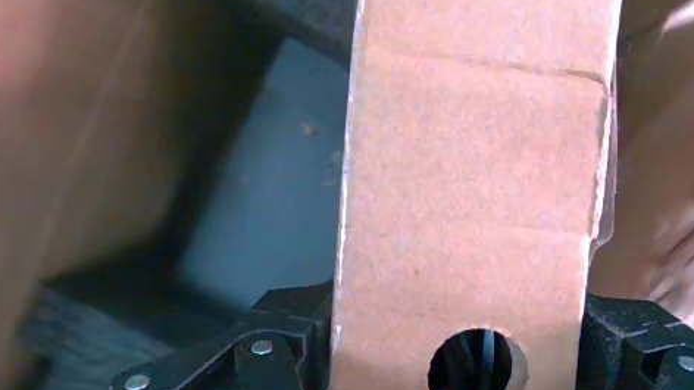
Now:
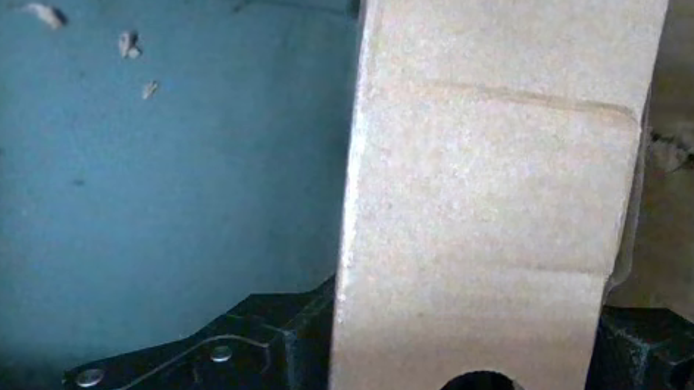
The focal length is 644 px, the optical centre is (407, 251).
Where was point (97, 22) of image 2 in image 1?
[328, 140]
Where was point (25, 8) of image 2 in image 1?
[299, 123]
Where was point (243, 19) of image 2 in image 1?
hidden
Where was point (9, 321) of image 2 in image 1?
[212, 265]
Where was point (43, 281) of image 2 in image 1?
[240, 251]
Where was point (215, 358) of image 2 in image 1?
on the gripper
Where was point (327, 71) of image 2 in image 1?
hidden
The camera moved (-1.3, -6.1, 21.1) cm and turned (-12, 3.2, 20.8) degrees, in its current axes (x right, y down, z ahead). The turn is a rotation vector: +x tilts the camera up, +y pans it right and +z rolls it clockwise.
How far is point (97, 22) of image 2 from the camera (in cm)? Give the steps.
Same point in image 1: (328, 140)
Lens distortion: small
Without the rotation = (328, 140) rotated by (12, -3.2, -20.8) degrees = (224, 40)
Parallax in x = 224 − 97 = 127 px
Pixels from centre = 224 − 407 = -183 px
Depth = (focal length × move right − pixels from centre × move ahead) ÷ parallax = (644 × (-1.3) − (-183) × 21.1) ÷ 127 = (-837.2 − (-3861.3)) ÷ 127 = 3024.1 ÷ 127 = 23.8 cm
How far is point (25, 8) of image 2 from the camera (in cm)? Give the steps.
Same point in image 1: (299, 123)
Lens distortion: small
Without the rotation = (299, 123) rotated by (12, -3.2, -20.8) degrees = (188, 33)
Parallax in x = 188 − 25 = 163 px
Pixels from centre = 188 − 407 = -219 px
Depth = (focal length × move right − pixels from centre × move ahead) ÷ parallax = (644 × (-1.3) − (-219) × 21.1) ÷ 163 = (-837.2 − (-4620.9)) ÷ 163 = 3783.7 ÷ 163 = 23.2 cm
